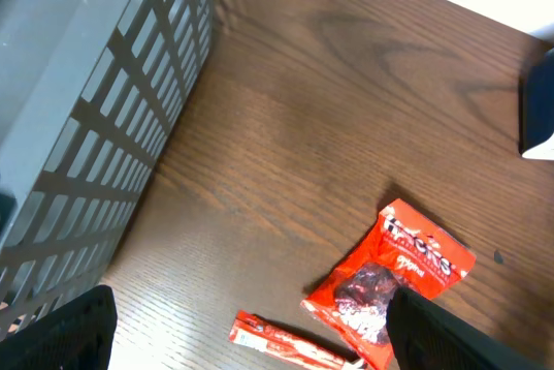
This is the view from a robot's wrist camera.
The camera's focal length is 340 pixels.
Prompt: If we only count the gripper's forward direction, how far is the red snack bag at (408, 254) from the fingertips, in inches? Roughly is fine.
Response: Roughly 8 inches.

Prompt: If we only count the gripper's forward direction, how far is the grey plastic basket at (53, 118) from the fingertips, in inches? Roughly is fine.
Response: Roughly 2 inches.

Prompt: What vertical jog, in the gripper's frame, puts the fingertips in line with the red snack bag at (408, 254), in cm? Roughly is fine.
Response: The up/down move of the end effector in its own frame that lines it up with the red snack bag at (408, 254) is 14 centimetres down.

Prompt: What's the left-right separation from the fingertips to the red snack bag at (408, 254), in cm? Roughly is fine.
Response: For the red snack bag at (408, 254): 17 centimetres to the right.

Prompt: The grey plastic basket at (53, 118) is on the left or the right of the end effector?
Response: Hmm, left.

